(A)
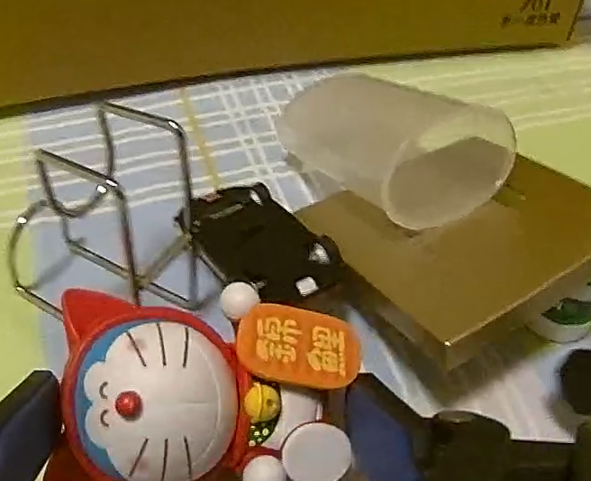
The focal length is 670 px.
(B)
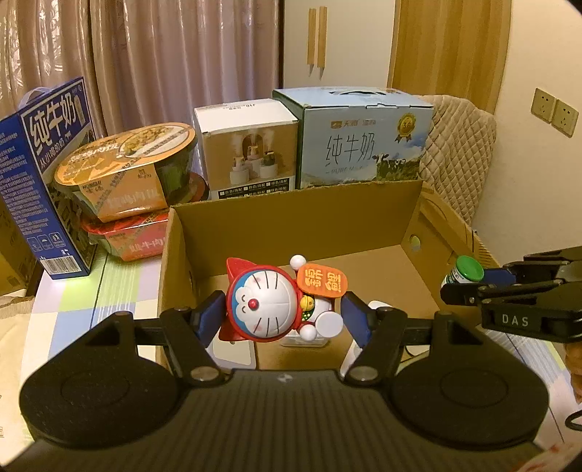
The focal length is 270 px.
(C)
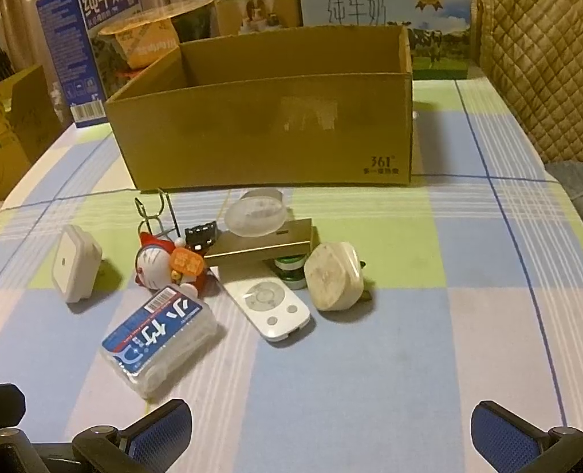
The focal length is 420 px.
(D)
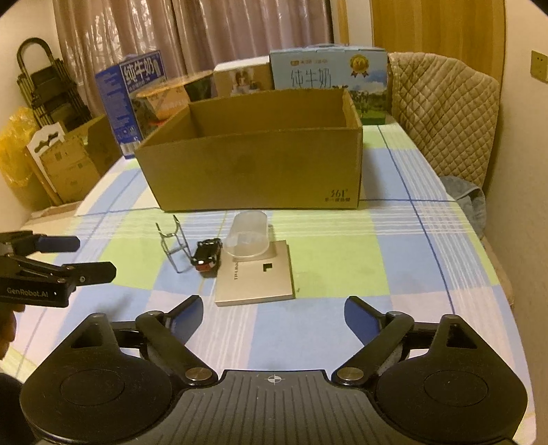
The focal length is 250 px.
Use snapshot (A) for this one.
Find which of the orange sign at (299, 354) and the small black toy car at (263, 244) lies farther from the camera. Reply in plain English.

The small black toy car.

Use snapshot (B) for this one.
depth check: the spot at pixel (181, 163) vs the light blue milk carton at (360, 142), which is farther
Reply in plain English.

The light blue milk carton at (360, 142) is further.

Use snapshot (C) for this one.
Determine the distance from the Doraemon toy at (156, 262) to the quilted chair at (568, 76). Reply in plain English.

I'd say 0.811 meters.

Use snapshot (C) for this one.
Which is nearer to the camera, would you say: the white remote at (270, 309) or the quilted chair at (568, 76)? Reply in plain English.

The nearer one is the white remote.

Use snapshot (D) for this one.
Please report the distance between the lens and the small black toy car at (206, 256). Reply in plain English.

The small black toy car at (206, 256) sits about 0.309 meters away.

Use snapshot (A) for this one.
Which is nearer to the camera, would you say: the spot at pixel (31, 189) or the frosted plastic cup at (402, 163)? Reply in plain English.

The nearer one is the frosted plastic cup at (402, 163).

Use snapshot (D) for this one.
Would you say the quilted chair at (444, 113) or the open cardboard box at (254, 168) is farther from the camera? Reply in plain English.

The quilted chair, it's more distant.

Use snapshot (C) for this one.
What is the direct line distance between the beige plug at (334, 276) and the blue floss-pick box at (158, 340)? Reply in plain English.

My estimate is 0.136 meters.

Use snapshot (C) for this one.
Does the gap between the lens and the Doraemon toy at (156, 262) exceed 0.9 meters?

no

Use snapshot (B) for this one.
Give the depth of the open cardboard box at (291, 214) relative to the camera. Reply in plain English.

It's roughly 0.323 meters from the lens.

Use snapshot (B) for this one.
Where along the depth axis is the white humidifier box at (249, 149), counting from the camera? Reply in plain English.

Maybe 0.347 meters.

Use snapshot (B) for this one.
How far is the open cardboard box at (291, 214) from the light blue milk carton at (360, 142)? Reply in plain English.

Just about 0.179 meters.

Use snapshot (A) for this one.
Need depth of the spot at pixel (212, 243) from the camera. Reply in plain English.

That's 0.205 meters.

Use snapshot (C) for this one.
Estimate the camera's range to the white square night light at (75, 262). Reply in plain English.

Depth: 0.358 meters.

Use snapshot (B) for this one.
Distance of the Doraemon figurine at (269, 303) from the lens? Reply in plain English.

About 0.133 meters from the camera.

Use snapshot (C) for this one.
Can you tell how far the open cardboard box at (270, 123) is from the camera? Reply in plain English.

Close to 0.425 meters.

